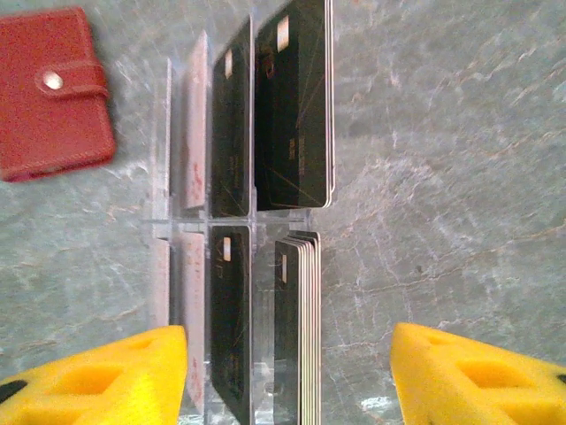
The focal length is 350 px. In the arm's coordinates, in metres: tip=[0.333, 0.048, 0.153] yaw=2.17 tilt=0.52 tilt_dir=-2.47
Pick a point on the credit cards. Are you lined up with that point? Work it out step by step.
Credit cards: pixel (292, 115)
Going straight down, the gripper lands at: (290, 315)
Gap right in the picture ≈ 0.000 m
Gap up in the picture ≈ 0.075 m
Picture right, in the arm's axes = (cos(yaw), sin(yaw)) = (cos(2.17), sin(2.17)) = (-0.564, 0.826)
Picture up, in the arm's axes = (-sin(yaw), cos(yaw)) = (-0.826, -0.564)
Move = gap right · picture right + gap up · picture up = 0.000 · (-0.564, 0.826) + 0.075 · (-0.826, -0.564) = (-0.062, -0.042) m
Goal = tip + move = (0.333, 0.048) + (-0.062, -0.042) = (0.271, 0.006) m
Distance to move = √((-0.062)² + (-0.042)²) = 0.075 m
Lined up (within 0.02 m)? 0.075 ≥ 0.02, so no
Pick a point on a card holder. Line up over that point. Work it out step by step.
Card holder: pixel (53, 93)
Going straight down, the gripper lands at: (290, 315)
Gap right in the picture ≈ -0.154 m
Gap up in the picture ≈ 0.117 m
Picture right, in the arm's axes = (cos(yaw), sin(yaw)) = (cos(2.17), sin(2.17)) = (-0.564, 0.826)
Picture up, in the arm's axes = (-sin(yaw), cos(yaw)) = (-0.826, -0.564)
Move = gap right · picture right + gap up · picture up = -0.154 · (-0.564, 0.826) + 0.117 · (-0.826, -0.564) = (-0.010, -0.193) m
Goal = tip + move = (0.333, 0.048) + (-0.010, -0.193) = (0.323, -0.145) m
Distance to move = √((-0.010)² + (-0.193)²) = 0.193 m
Lined up before moving (within 0.02 m)? 0.193 ≥ 0.02, so no
